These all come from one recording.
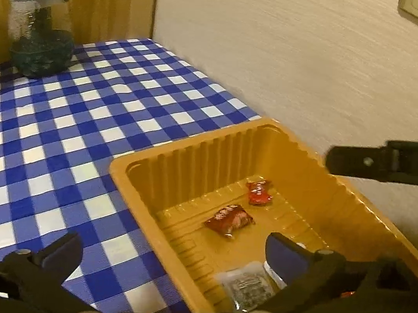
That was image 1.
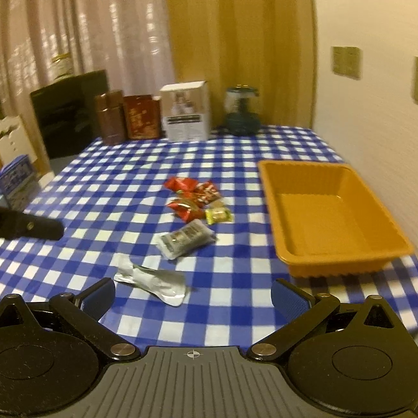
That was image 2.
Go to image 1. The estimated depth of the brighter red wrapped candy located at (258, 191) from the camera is 31.9 cm.
